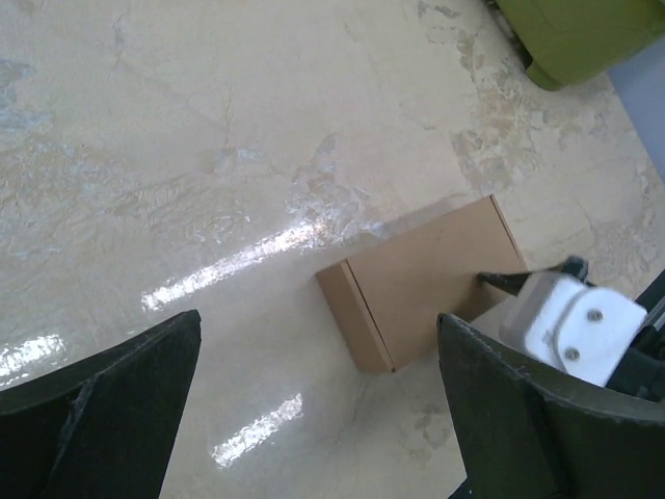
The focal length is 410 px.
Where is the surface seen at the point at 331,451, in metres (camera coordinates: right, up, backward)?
(-0.006, -0.156, -0.317)

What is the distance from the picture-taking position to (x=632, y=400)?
2.85 inches

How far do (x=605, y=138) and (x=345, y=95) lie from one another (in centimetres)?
43.0

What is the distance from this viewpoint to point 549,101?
0.550 m

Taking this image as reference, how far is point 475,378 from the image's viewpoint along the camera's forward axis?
0.107m

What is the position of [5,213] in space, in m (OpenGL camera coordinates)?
(-0.217, 0.026, -0.261)

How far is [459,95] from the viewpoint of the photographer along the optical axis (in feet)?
1.558

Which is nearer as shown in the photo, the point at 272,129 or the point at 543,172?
the point at 272,129

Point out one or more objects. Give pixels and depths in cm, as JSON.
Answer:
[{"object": "paper box", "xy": [426, 282], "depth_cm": 33.5}]

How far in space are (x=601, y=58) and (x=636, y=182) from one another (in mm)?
227

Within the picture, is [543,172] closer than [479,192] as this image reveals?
No

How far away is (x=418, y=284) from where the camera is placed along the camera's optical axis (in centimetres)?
33.1

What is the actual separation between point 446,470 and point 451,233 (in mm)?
210

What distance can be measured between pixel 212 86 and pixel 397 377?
0.977 feet

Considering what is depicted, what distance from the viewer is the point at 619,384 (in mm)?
227

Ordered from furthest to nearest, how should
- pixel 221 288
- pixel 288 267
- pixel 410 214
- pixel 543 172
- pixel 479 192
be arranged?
pixel 543 172
pixel 479 192
pixel 410 214
pixel 288 267
pixel 221 288

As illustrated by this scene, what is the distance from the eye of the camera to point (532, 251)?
46.8 centimetres

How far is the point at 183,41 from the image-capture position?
341 mm
